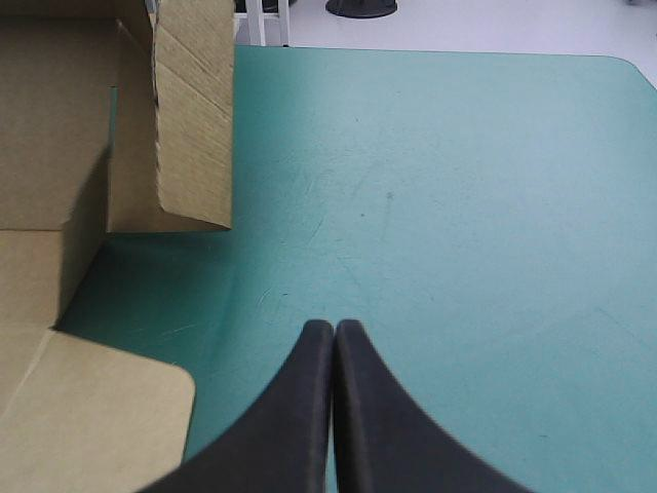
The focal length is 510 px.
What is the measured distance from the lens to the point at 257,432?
0.241ft

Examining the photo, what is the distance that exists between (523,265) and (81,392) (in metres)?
0.306

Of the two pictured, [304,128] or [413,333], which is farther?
[304,128]

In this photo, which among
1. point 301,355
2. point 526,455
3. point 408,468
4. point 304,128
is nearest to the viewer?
point 408,468

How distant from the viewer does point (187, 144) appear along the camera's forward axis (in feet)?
0.990

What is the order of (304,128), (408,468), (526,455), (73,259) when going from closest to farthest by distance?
1. (408,468)
2. (526,455)
3. (73,259)
4. (304,128)

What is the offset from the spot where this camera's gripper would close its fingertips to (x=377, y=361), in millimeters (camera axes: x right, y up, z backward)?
(8, 5, 24)

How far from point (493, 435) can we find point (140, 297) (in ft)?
0.796

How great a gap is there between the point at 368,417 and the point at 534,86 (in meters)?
0.626

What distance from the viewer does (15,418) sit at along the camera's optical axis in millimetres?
282

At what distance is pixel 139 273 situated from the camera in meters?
0.374

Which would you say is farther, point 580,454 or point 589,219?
point 589,219

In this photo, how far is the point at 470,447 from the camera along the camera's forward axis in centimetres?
27.1

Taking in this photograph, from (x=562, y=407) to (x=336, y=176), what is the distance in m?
0.266

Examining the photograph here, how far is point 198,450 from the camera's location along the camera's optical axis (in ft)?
0.889

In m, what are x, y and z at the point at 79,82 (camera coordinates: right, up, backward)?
(-0.187, 0.106, -0.386)

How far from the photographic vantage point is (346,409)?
8.6 cm

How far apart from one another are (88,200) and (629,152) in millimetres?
491

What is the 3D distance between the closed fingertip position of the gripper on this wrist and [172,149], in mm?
199

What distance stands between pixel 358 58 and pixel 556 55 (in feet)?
0.885

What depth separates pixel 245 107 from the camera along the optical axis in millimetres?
583

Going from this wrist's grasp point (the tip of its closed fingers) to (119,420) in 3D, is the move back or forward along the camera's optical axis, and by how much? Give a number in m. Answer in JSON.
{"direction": "forward", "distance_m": 0.159}

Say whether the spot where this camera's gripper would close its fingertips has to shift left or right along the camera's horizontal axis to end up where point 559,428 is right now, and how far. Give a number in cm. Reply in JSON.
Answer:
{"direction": "right", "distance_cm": 12.6}

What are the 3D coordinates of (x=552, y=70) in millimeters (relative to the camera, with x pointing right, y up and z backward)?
(291, 196, -660)

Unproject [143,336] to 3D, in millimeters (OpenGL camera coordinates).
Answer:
(-119, -73, -329)

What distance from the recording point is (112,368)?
304 mm

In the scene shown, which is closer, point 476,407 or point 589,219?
point 476,407
